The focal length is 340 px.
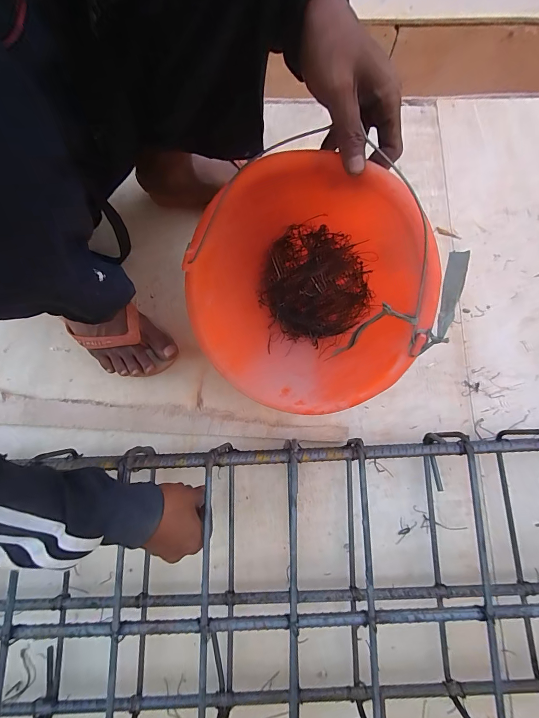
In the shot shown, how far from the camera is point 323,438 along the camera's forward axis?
456 millimetres

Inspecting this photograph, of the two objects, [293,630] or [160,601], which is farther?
[160,601]

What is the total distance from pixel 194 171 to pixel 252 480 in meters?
0.428

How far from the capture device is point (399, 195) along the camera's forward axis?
10.65 inches

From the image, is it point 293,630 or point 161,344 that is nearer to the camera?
point 293,630

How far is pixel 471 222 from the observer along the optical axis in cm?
54.4

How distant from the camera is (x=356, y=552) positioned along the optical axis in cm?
42.1

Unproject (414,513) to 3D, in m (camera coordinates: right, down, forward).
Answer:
(0.195, 0.207, 0.449)

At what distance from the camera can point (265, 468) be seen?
457mm

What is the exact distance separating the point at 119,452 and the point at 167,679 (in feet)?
0.911

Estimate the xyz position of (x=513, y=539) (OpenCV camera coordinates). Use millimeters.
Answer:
(305, 226, 419)

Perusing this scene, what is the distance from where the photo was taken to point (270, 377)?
1.313ft

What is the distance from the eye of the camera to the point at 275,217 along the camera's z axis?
376mm

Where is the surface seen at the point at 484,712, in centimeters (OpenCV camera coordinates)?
(25.5, 41.8, 39.6)

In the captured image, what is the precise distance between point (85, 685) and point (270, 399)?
406 millimetres

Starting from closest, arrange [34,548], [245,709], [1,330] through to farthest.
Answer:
1. [34,548]
2. [245,709]
3. [1,330]

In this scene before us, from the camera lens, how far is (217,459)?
0.361 meters

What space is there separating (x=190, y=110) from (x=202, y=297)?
0.587ft

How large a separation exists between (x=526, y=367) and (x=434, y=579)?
1.057 feet

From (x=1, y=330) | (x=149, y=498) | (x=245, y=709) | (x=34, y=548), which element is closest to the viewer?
(x=34, y=548)

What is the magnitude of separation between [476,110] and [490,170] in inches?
4.19

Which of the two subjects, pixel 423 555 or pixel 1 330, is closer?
pixel 423 555

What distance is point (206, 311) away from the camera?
375mm
